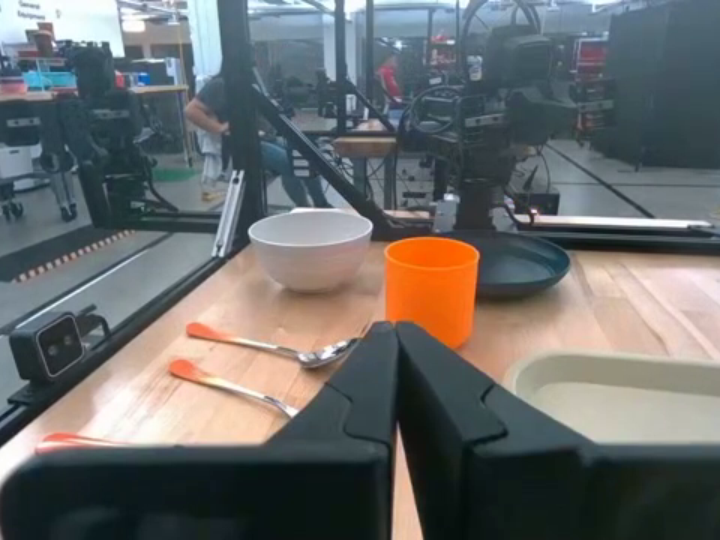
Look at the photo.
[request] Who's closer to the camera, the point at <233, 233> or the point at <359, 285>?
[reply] The point at <359, 285>.
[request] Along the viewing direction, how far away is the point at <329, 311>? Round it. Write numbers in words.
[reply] Fifty-five centimetres.
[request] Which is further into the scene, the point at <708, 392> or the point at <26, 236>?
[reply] The point at <26, 236>.
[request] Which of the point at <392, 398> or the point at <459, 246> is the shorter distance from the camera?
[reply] The point at <392, 398>.
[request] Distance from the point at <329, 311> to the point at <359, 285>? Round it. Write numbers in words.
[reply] Eight centimetres.
